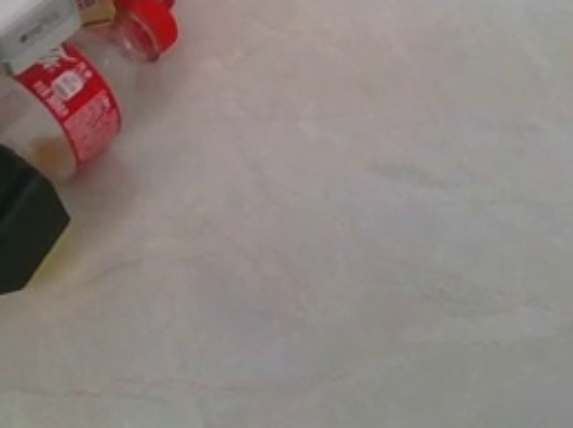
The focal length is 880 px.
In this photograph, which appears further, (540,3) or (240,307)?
(540,3)

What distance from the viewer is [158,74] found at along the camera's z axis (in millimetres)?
460

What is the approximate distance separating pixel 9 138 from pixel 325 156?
0.487 feet

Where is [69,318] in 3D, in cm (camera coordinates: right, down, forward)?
(-9.2, 4.4, 37.0)

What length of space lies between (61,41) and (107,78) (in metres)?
0.09

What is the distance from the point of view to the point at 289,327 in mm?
368

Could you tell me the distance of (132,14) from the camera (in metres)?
0.44

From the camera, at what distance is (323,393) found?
13.80 inches

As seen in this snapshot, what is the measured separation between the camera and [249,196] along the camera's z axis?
1.344ft

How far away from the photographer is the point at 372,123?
0.44 meters

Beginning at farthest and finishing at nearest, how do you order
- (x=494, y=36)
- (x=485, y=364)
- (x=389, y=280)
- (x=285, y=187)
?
(x=494, y=36)
(x=285, y=187)
(x=389, y=280)
(x=485, y=364)

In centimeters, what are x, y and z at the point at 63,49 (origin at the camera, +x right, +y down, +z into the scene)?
(-10.2, -7.5, 38.6)

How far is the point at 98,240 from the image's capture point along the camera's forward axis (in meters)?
0.40

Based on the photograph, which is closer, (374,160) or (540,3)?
(374,160)

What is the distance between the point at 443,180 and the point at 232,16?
0.16 metres

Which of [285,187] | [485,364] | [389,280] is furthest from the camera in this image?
[285,187]

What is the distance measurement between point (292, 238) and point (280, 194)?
2.6cm

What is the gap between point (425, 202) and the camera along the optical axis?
406 mm

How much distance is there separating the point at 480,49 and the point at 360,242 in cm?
14.0

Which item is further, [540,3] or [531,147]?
[540,3]

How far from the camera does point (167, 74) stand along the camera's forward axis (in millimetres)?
460

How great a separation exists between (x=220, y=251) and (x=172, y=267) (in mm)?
23

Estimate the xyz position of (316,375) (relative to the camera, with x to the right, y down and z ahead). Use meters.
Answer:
(0.011, 0.063, 0.355)
